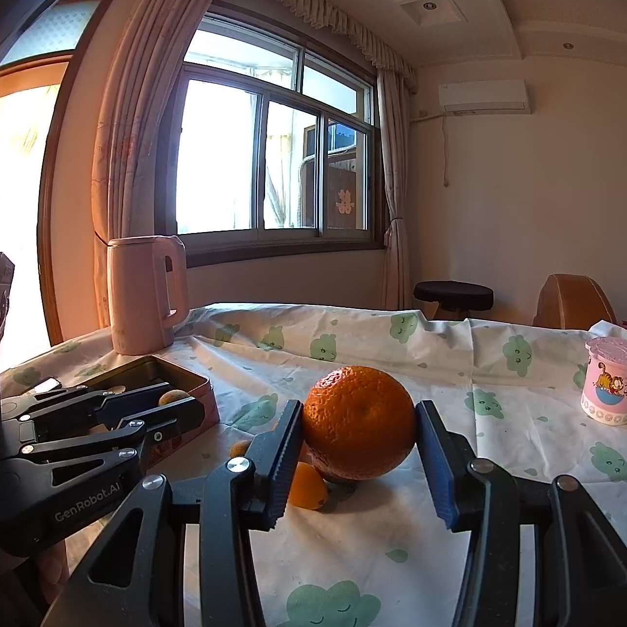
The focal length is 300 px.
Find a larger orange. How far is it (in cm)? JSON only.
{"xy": [358, 412], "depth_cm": 10.3}
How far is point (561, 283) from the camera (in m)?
1.16
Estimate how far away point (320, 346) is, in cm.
45.3
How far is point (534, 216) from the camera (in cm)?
193.2
